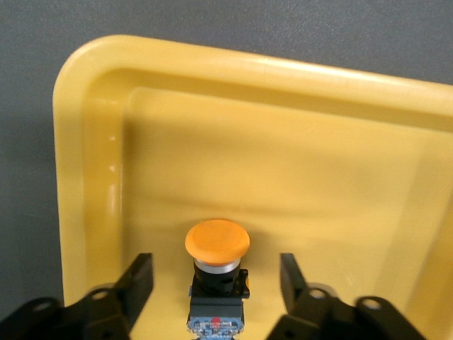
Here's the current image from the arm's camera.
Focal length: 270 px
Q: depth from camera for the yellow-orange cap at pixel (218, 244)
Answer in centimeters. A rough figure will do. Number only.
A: 16
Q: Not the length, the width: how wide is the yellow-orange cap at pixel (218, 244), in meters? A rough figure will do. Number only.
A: 0.04
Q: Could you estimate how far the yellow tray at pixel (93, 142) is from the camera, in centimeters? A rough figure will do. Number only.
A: 14
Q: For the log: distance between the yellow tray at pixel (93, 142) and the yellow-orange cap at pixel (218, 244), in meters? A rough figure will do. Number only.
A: 0.09
